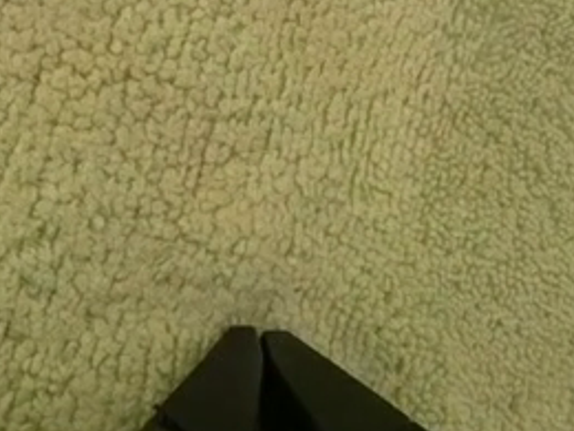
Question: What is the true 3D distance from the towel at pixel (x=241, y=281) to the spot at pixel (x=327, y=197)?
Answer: 1.9 cm

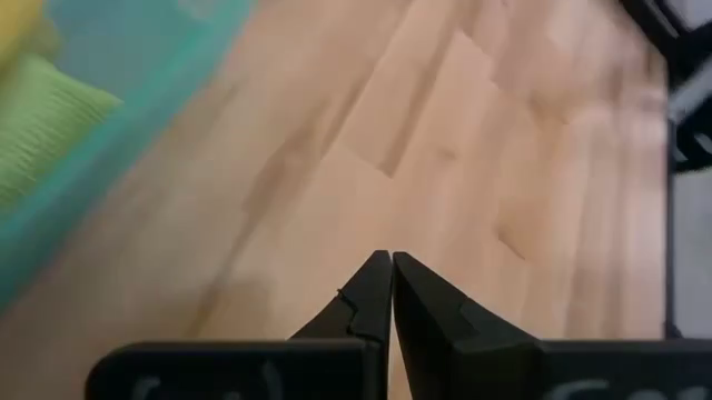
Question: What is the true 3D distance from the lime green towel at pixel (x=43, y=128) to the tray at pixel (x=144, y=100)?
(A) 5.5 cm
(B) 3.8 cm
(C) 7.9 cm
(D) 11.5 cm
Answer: B

